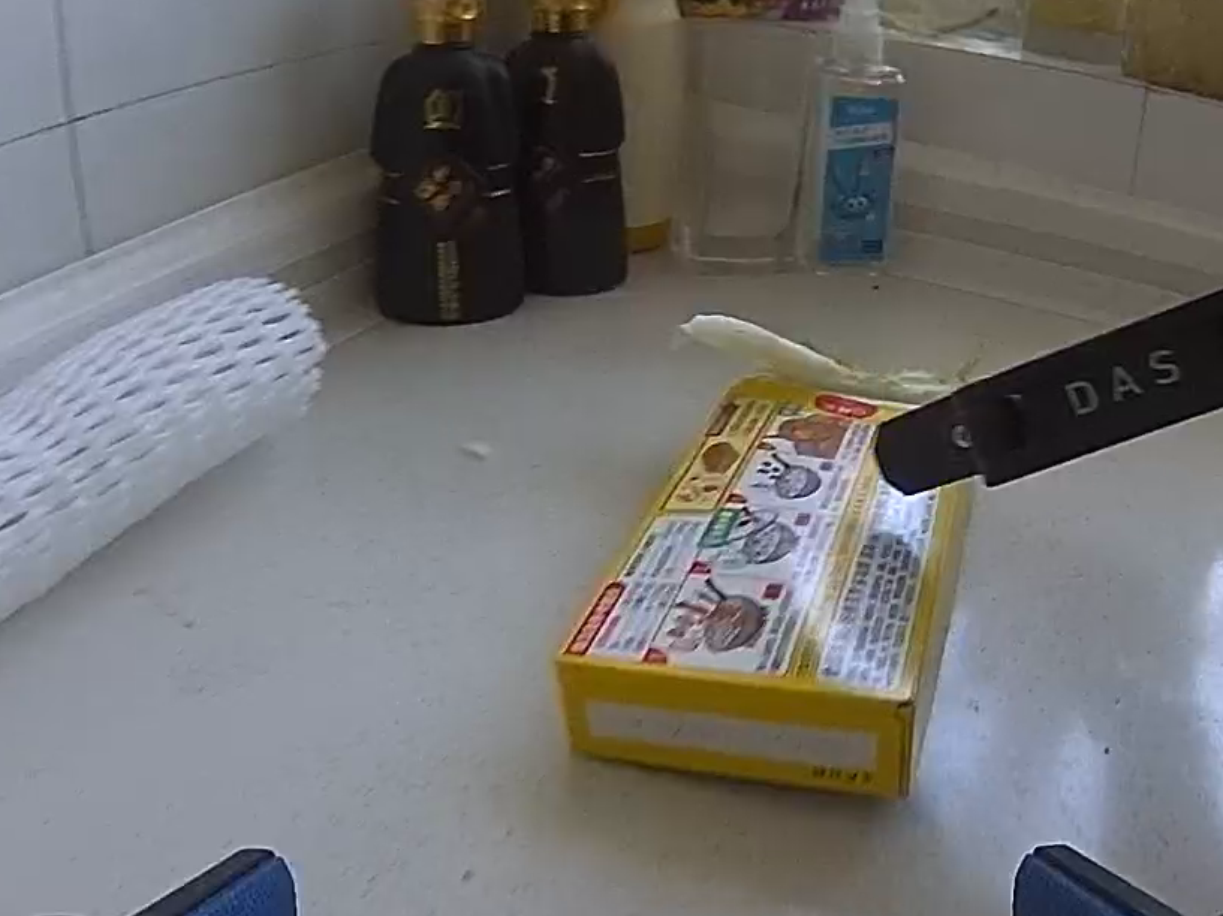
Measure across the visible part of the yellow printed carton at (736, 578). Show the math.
Actual size ~ 7.2 cm
Edge pixels: (623, 554), (947, 623)
Size in pixels = sqrt((947 - 623)**2 + (623 - 554)**2) = 331 px
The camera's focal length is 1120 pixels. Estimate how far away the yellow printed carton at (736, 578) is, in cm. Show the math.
Depth = focal length * actual size / size in pixels = 1120 * 7.2 / 331 = 24.4 cm
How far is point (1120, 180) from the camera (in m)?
0.457
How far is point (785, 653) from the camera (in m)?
0.214
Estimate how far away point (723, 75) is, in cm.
47.9
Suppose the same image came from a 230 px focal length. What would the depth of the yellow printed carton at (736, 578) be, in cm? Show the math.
Depth = focal length * actual size / size in pixels = 230 * 7.2 / 331 = 5.0 cm
